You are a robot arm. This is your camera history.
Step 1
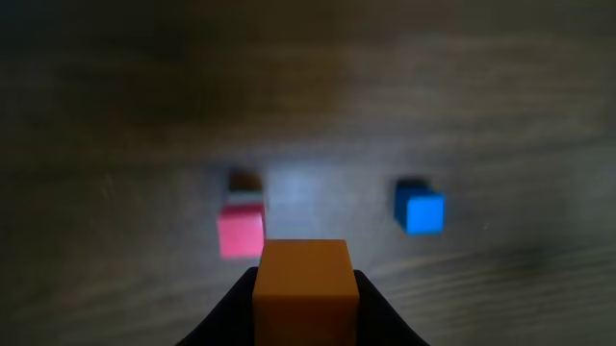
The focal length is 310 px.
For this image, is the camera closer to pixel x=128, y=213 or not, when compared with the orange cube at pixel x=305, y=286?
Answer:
no
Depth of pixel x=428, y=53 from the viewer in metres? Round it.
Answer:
That's 0.22 meters.
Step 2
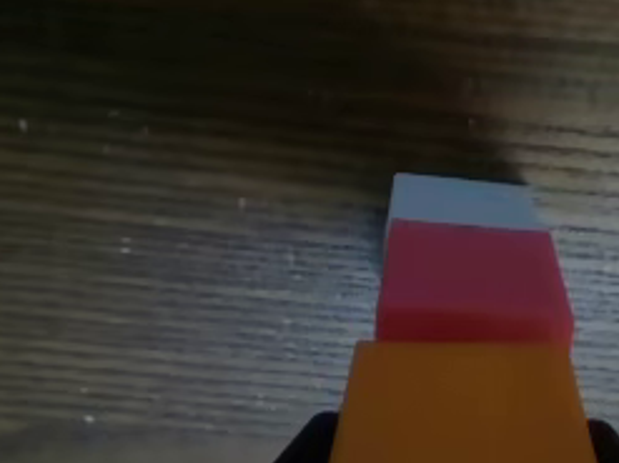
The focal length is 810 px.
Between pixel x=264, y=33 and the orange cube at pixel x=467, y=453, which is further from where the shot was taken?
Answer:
Pixel x=264, y=33 is further away.
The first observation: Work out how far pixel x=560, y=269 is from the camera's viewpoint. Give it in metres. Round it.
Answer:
Its depth is about 0.26 meters.
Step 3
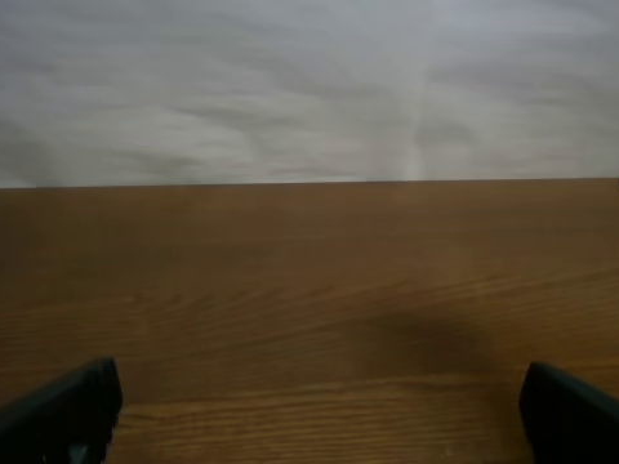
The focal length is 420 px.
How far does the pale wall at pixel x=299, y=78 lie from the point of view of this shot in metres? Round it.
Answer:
The pale wall at pixel x=299, y=78 sits about 0.58 meters away.
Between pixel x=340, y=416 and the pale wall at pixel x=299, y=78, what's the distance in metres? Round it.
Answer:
About 0.45 meters, straight-line.
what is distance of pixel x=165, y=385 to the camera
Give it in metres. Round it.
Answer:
The depth is 0.31 meters.
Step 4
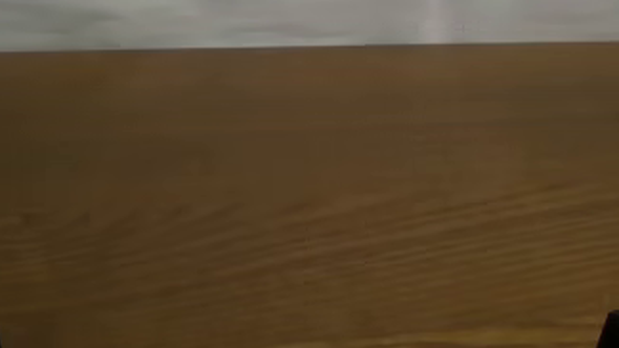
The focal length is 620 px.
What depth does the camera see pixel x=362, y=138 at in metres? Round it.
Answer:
Its depth is about 0.50 meters.
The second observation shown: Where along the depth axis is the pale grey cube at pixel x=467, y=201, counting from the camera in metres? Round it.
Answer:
I'd estimate 0.14 meters.
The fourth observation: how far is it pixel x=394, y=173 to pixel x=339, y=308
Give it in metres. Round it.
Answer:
0.14 meters
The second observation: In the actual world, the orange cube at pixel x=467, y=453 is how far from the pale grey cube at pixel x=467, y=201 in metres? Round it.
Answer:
About 0.07 meters.
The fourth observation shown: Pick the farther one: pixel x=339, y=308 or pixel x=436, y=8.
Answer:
Pixel x=436, y=8 is farther.
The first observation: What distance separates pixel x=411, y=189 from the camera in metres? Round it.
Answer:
I'd estimate 0.23 meters.
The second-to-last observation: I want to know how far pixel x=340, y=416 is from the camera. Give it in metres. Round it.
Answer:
It's about 0.29 meters away.
